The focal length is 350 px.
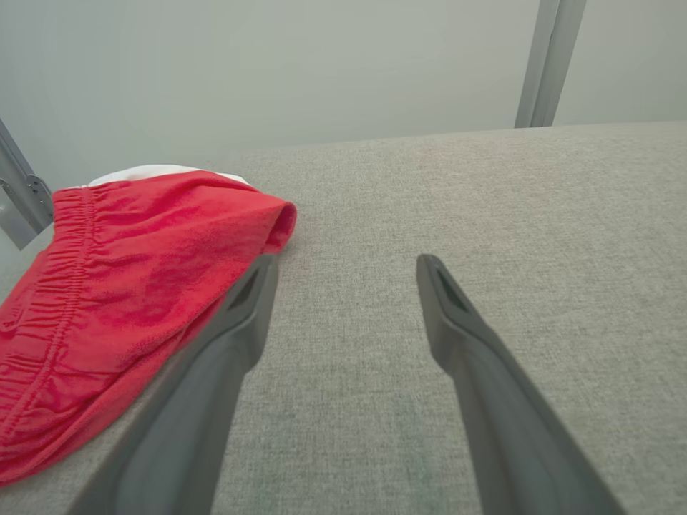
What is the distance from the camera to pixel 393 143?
344 mm

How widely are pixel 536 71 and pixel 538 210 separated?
1.693 ft

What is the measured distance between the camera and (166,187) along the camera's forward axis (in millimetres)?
191

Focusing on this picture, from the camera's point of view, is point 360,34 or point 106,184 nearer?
point 106,184

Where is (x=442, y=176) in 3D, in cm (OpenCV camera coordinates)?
(7.7, -6.3, 27.4)

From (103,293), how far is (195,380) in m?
0.115

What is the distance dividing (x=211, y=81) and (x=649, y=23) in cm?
73.7

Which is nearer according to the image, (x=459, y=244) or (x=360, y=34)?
(x=459, y=244)

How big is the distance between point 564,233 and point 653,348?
7.9 cm

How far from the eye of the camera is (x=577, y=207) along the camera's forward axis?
0.228 m

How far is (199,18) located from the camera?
524mm

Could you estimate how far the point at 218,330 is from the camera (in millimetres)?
75

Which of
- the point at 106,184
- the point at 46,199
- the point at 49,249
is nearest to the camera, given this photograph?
the point at 49,249

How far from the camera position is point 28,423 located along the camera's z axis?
0.399 ft

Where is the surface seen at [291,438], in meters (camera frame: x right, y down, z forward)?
(-0.020, 0.070, 0.136)

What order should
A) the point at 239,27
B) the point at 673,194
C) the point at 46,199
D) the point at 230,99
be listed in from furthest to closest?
the point at 46,199
the point at 230,99
the point at 239,27
the point at 673,194

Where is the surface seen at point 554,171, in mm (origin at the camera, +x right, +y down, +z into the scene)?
(161, -66, 267)

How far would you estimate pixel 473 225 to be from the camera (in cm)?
22.1

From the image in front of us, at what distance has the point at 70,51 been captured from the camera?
540 mm

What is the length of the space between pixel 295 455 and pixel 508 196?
8.22 inches

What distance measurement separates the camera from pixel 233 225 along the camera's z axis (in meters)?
0.175

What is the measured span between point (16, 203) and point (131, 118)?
28.3 centimetres

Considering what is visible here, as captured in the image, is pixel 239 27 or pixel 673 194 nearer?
pixel 673 194
